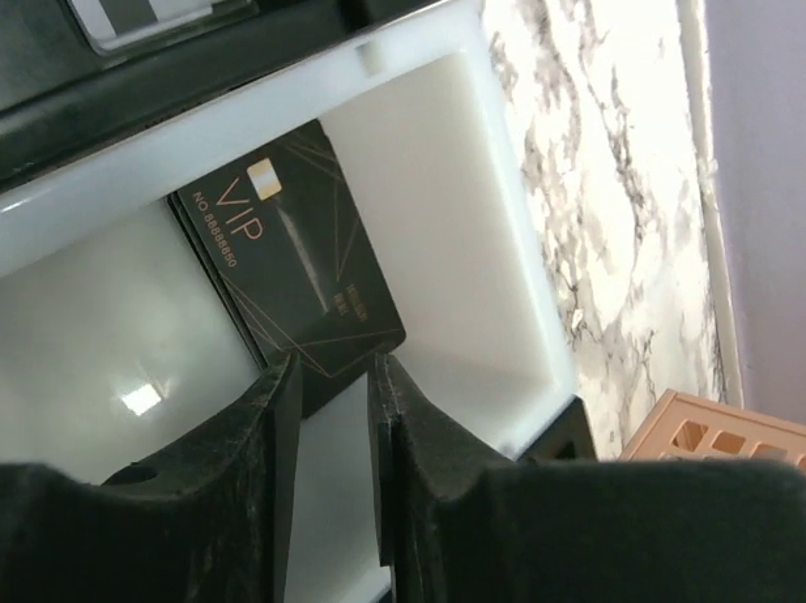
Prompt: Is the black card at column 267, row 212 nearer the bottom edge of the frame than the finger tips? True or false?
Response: false

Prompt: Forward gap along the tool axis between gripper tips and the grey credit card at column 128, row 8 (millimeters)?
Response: about 77 millimeters

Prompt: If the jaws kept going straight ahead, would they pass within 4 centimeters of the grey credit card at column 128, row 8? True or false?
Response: false

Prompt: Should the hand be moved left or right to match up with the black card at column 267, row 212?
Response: left

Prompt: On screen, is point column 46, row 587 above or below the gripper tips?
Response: below

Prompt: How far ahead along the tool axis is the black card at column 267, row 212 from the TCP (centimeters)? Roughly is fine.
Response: about 6 centimeters

